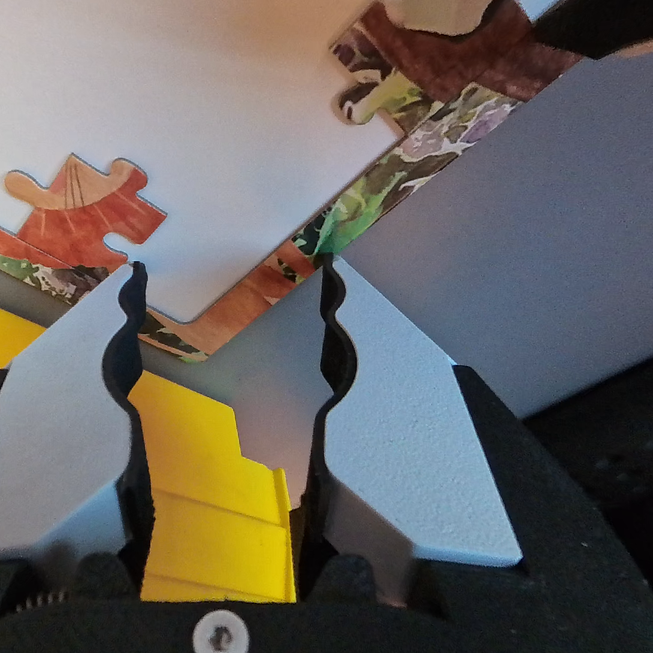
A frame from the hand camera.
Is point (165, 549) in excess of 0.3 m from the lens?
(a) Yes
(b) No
b
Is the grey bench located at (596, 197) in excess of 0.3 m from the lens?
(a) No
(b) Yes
a
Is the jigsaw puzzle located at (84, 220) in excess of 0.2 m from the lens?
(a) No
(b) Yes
a
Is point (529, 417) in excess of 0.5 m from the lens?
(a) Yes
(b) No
b
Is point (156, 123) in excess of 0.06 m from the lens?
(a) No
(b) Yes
b
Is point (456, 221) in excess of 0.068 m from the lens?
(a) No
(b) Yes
b
